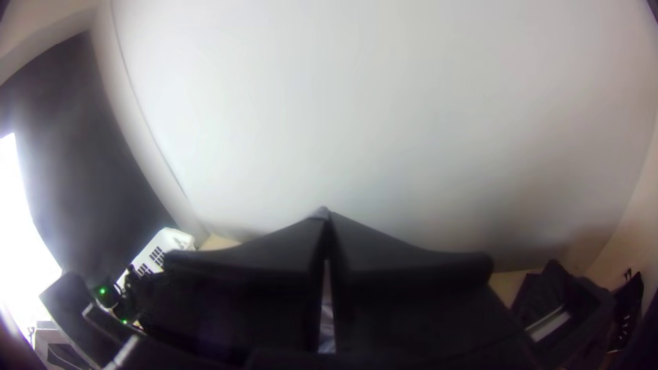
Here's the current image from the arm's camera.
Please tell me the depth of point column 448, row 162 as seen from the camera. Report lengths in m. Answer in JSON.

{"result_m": 0.441}

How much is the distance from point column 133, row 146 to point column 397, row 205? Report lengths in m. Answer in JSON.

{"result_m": 1.523}

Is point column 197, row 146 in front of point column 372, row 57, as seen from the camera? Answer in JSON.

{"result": false}

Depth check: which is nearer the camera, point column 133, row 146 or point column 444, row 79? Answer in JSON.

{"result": "point column 444, row 79"}

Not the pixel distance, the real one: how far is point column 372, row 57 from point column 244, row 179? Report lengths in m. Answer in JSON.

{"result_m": 0.551}

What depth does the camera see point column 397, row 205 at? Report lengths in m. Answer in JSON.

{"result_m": 0.548}

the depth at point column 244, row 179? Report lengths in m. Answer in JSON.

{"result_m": 0.728}

